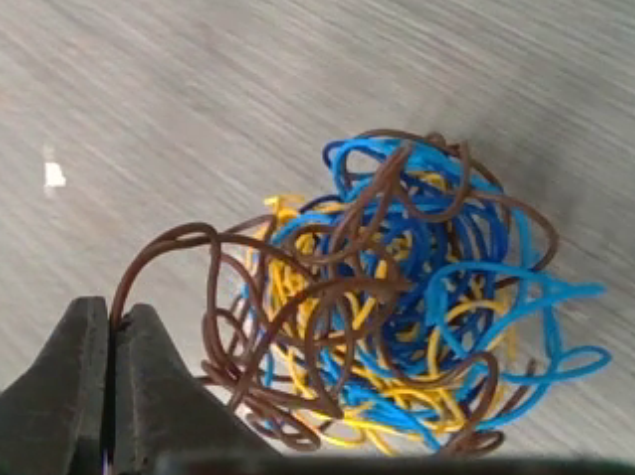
What's farther from the viewpoint: point (x=444, y=30) or point (x=80, y=82)? -> Point (x=80, y=82)
How much distance separates the camera from point (x=100, y=243) (centimetres)? -> 34.5 centimeters
Is it point (x=253, y=181) or point (x=586, y=410) that's closer to the camera? -> Point (x=586, y=410)
Measure the straight-line distance from point (x=253, y=181) to point (x=586, y=410). Answer in centimetres. -> 12.7 centimeters
In this picture, how far from the camera is point (x=313, y=134) (centimetres)? -> 30.0 centimeters
Find the distance between point (x=2, y=251) and the camera. Answer in centimetres. -> 37.3 centimeters
